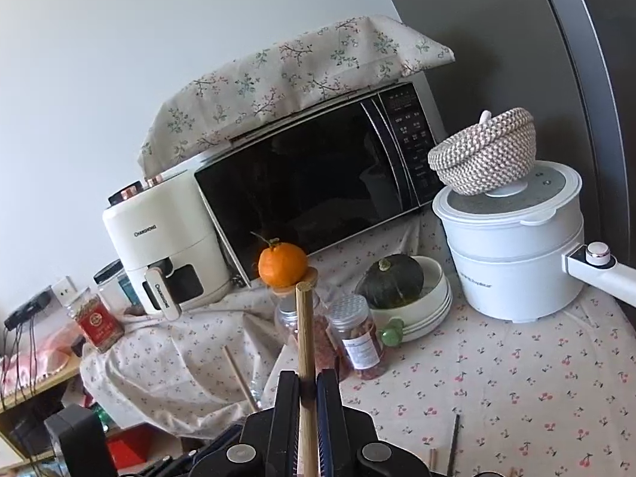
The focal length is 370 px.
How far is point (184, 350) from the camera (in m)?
0.75
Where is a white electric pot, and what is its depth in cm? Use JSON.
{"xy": [514, 240], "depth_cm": 40.9}
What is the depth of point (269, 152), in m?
0.62
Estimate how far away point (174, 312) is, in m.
0.71
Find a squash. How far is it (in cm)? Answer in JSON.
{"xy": [391, 283], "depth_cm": 55.5}
